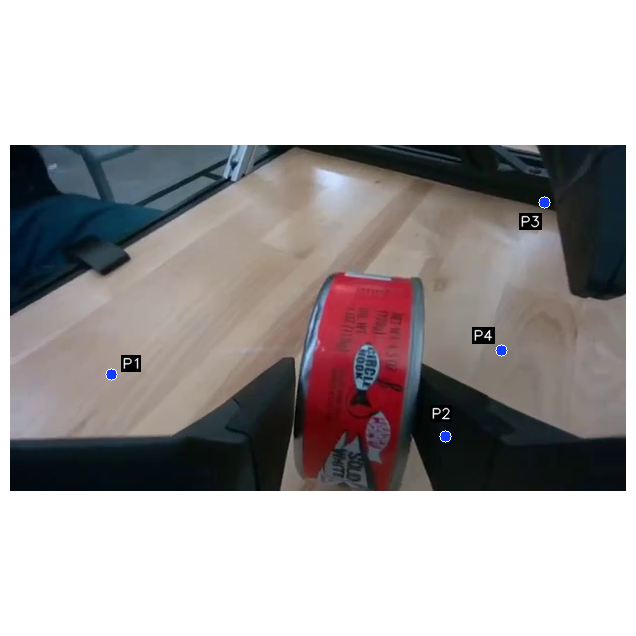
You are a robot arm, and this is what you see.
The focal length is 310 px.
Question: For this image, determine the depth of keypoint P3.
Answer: 11.6 in

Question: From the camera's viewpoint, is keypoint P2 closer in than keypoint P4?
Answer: yes

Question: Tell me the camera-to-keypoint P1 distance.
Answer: 7.0 in

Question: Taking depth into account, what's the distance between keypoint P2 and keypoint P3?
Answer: 12.6 in

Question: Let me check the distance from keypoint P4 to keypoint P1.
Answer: 9.1 in

